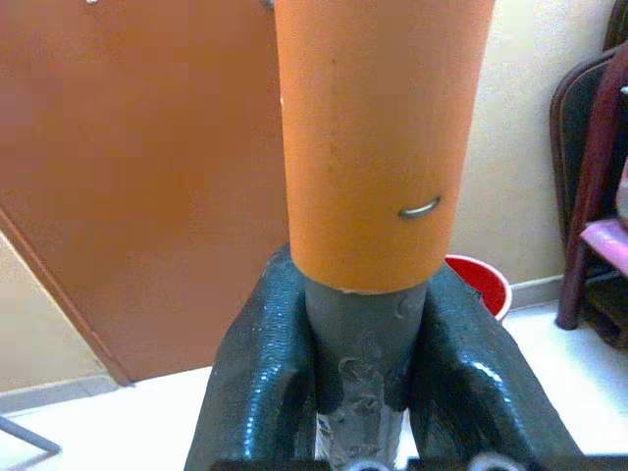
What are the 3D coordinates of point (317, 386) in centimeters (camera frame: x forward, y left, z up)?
(7.3, 0.0, -2.8)

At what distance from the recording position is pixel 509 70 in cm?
83.4

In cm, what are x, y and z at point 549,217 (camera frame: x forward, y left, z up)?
(101.0, -59.5, 4.0)

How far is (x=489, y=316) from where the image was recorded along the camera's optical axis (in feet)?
0.217

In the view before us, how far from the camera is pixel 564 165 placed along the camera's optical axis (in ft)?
2.912

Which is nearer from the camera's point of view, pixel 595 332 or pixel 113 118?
pixel 113 118

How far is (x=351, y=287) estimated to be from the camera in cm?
5.7

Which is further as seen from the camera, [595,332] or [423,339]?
[595,332]

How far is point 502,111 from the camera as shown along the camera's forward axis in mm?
870

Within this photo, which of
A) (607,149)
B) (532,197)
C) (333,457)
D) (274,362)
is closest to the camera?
(274,362)

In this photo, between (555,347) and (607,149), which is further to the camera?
(555,347)

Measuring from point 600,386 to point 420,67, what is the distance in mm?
1119

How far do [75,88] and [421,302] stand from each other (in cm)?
95.1

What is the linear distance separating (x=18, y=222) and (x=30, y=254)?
0.083 metres

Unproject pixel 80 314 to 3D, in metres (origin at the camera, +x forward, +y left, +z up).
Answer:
(1.061, 0.636, -0.219)

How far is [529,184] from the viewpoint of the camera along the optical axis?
37.76 inches

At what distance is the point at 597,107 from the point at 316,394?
944 mm

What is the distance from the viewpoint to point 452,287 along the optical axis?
0.071 meters

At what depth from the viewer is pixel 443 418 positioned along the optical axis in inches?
2.41

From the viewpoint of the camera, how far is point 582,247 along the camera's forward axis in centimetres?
90.4

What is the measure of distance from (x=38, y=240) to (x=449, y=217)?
1119mm

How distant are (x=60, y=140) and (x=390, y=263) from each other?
98.5 cm

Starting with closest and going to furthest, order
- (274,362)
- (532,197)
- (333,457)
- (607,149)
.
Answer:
1. (274,362)
2. (333,457)
3. (607,149)
4. (532,197)
